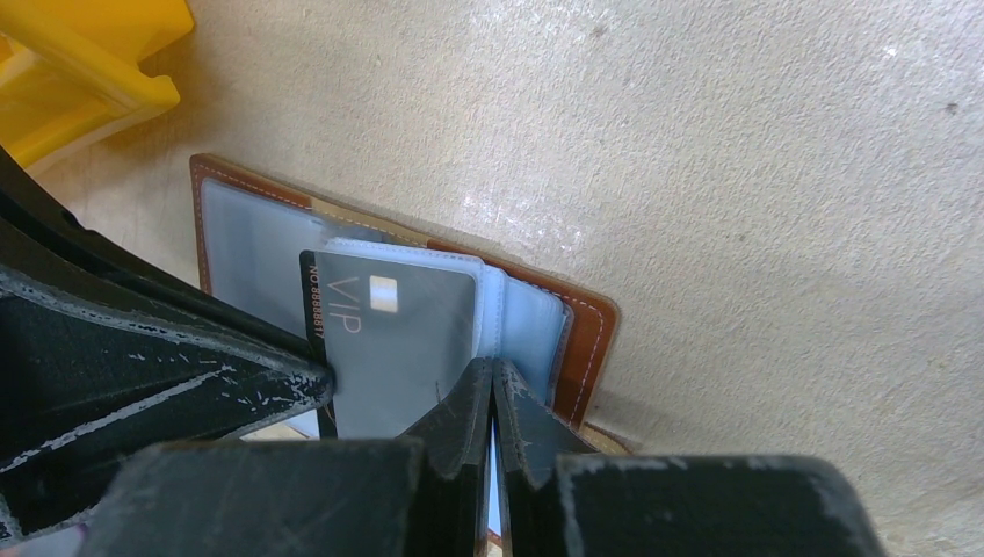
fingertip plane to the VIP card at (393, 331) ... 0.012 meters
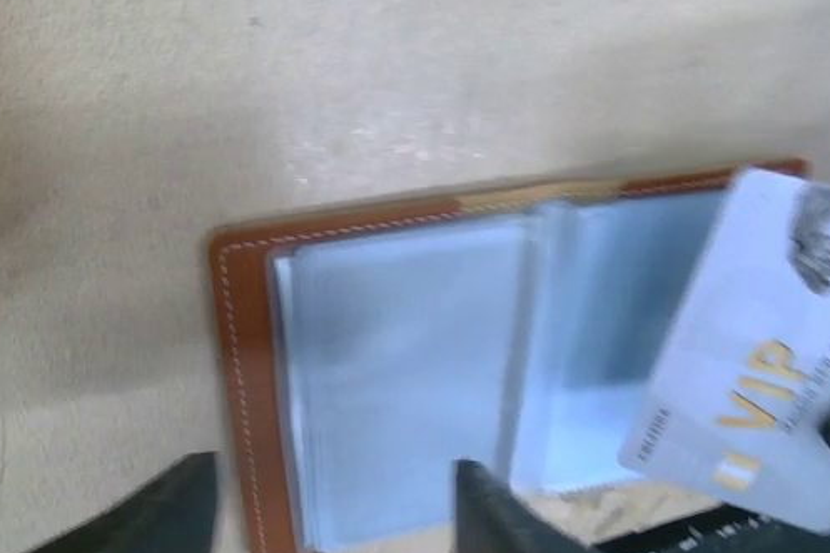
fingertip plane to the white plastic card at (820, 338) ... 0.023 meters
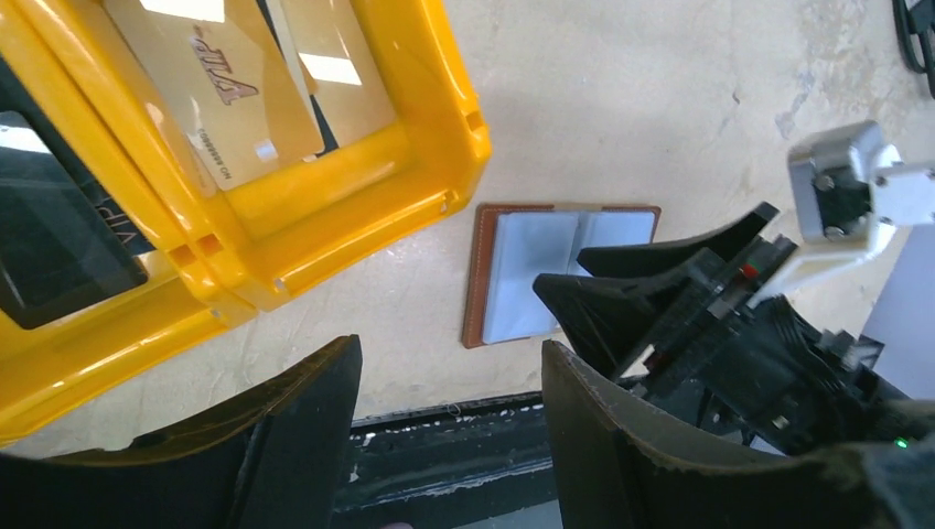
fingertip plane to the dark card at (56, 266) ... 0.057 meters
